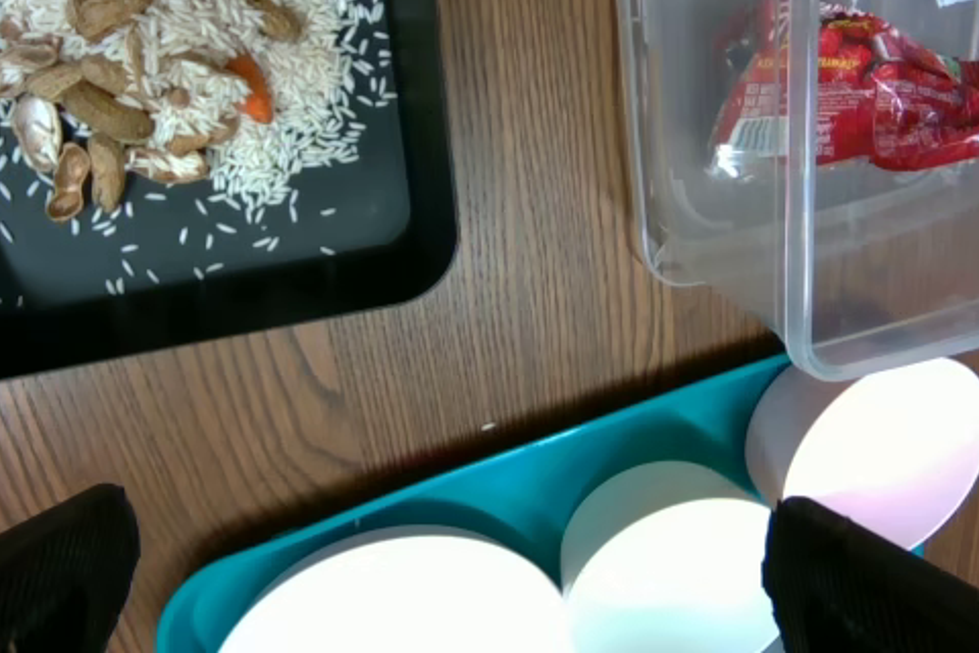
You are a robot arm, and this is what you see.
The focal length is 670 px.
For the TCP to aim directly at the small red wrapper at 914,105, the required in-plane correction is nineteen centimetres right and two centimetres up.
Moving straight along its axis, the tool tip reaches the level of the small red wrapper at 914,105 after twenty-one centimetres.
